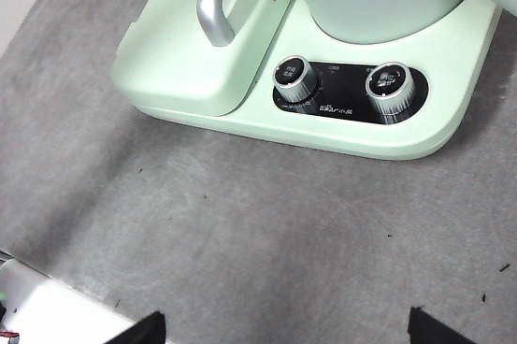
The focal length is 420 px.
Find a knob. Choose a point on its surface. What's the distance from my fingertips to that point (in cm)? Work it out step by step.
Where the fingertips would meet: pixel (288, 324), depth ≈ 12.3 cm
Knob: pixel (294, 77), depth ≈ 34.7 cm
Forward = object depth - fingertip depth = 34.7 - 12.3 = 22.4 cm
Right of the fingertips ≈ 0.7 cm
Down from the fingertips ≈ -15.0 cm
Distance = √(forward² + right² + down²) = √(22.4² + 0.7² + (-15.0)²) = 27.0 cm
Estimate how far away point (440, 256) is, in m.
0.320
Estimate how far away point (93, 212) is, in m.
0.509
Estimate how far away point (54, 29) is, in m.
0.721
